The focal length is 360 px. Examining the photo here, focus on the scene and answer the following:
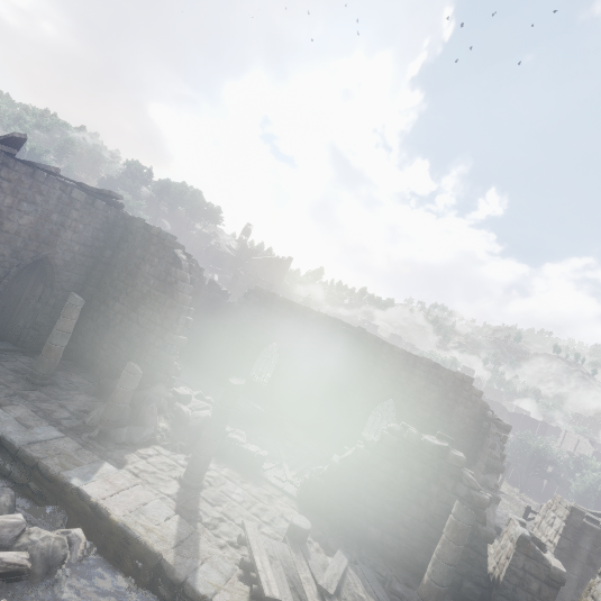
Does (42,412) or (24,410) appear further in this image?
(42,412)

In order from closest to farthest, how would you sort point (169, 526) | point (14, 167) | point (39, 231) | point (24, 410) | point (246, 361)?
1. point (169, 526)
2. point (24, 410)
3. point (14, 167)
4. point (39, 231)
5. point (246, 361)

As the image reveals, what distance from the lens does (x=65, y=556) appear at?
661cm

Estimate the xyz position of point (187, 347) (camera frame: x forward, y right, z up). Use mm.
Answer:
(25188, -7831, -3362)

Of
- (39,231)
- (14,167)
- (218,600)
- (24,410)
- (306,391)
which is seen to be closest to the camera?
(218,600)

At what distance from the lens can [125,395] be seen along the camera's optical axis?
11648mm

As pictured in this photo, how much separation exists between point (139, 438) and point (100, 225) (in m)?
9.58

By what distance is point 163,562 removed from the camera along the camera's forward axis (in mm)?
7092

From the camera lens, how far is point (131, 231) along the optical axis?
54.7ft

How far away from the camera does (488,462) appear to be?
1621cm

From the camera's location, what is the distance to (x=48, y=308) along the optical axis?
1527cm

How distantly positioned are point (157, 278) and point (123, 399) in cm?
581

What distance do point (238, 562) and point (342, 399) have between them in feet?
46.2

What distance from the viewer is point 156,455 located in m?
11.4

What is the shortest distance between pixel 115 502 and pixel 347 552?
22.5ft

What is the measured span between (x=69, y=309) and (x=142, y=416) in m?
4.54

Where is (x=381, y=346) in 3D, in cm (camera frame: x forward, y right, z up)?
(2173, 499, -288)

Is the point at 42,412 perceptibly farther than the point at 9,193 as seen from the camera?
No

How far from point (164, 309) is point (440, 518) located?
12.7m

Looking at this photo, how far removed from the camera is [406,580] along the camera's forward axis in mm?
10310

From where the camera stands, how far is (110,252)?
1652cm

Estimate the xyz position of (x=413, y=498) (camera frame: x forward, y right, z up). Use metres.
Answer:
(11.15, 3.65, -6.37)

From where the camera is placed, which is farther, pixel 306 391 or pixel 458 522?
pixel 306 391
